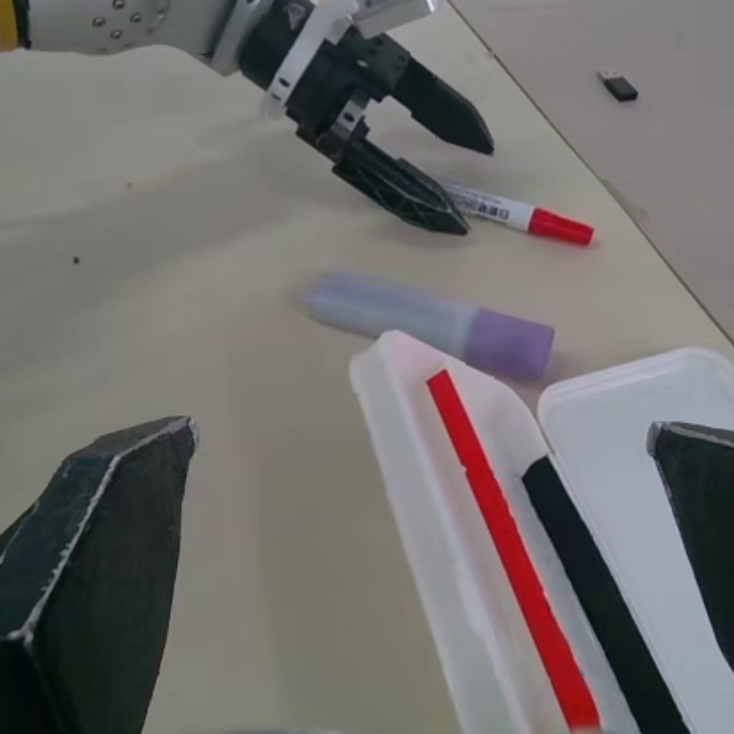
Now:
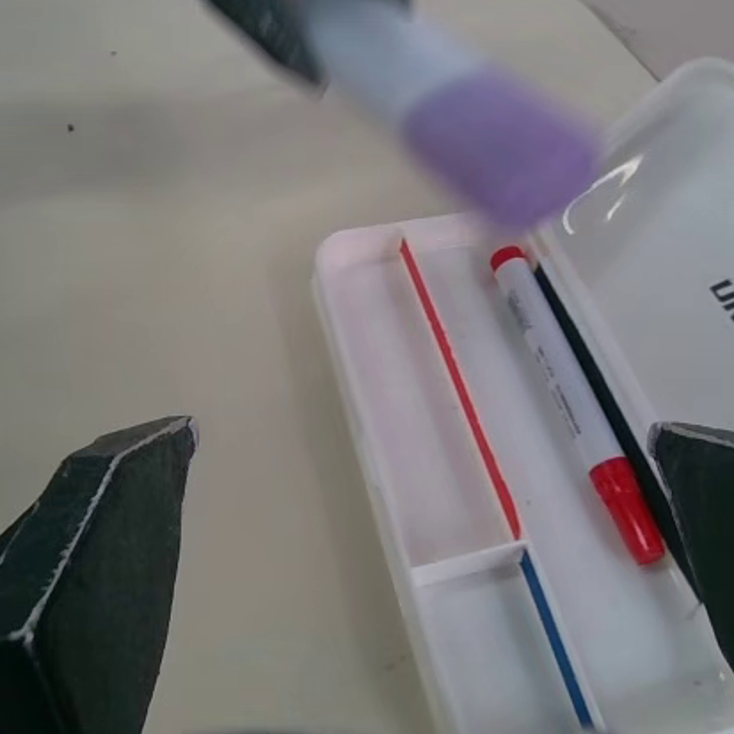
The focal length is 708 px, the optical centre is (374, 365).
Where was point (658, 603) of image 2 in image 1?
out of view
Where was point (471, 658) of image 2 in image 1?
out of view
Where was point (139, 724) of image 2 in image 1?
on the gripper
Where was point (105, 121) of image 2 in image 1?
[108, 258]
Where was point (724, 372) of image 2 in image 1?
hidden
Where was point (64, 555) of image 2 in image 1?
on the gripper
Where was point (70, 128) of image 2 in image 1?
[72, 262]
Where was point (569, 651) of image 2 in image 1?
out of view
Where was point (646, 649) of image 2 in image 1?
out of view
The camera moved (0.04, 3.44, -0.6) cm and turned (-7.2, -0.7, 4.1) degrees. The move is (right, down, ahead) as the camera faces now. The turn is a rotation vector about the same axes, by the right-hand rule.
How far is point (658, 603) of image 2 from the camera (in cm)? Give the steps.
Match in image 1: out of view, so can't triangulate
Depth by eye ≈ 21.1 cm
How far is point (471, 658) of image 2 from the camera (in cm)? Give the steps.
Match in image 1: out of view, so can't triangulate
Depth by eye ≈ 20.4 cm
